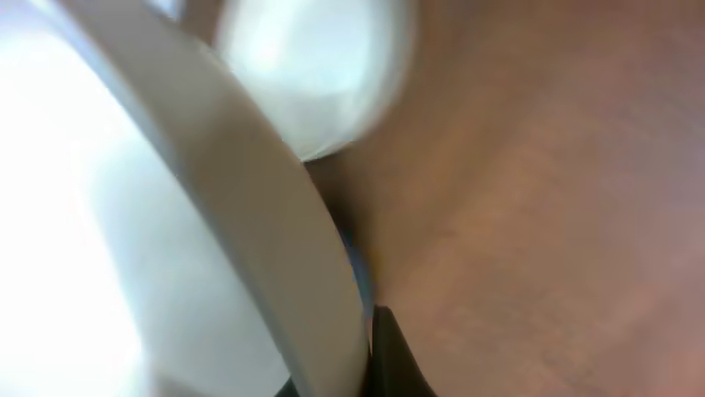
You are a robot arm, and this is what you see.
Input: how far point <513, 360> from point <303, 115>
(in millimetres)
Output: Best guess: 278 mm.
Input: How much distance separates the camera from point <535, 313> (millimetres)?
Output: 244 mm from the camera.
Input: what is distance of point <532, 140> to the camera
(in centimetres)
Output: It's 24.3 cm away.
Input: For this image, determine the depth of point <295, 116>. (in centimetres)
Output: Depth: 36.6 cm.
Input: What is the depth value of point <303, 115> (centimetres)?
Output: 36.0 cm.
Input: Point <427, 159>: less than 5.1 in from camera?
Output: No
